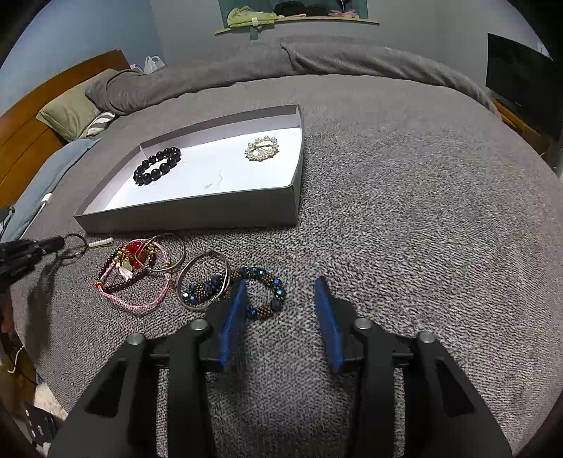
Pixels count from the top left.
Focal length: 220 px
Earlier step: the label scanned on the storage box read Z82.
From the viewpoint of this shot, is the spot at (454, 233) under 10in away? yep
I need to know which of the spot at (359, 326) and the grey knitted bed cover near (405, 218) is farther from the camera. The grey knitted bed cover near (405, 218) lies farther out.
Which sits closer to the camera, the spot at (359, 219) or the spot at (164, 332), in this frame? That would be the spot at (164, 332).
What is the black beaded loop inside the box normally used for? Wearing on the wrist
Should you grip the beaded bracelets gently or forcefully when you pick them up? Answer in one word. Gently
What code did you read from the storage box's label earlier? Z82
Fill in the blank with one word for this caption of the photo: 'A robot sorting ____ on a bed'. Jewelry
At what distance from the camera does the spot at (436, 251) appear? That's 4.9in.
